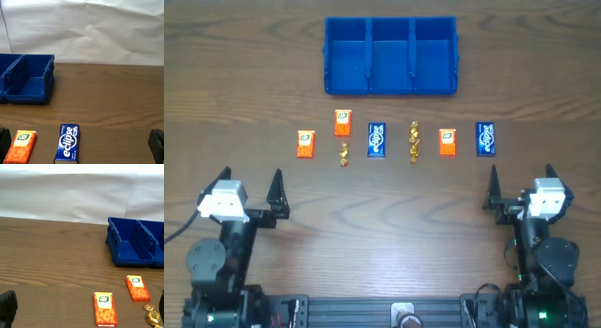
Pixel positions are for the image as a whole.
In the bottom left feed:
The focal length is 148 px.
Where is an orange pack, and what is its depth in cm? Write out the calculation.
Location: (105, 309)
Edge pixels: (94, 310), (115, 308)
Size in the image = √((115 - 94)² + (310 - 308)²) = 21 px
Real size ≈ 4.0 cm
Distance = focal length × real size / size in the image = 148 × 4.0 / 21 = 28.2 cm
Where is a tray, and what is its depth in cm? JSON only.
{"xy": [125, 259], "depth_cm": 37.8}
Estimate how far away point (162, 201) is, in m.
0.58
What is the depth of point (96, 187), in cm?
53.7
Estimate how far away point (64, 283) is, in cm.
33.2
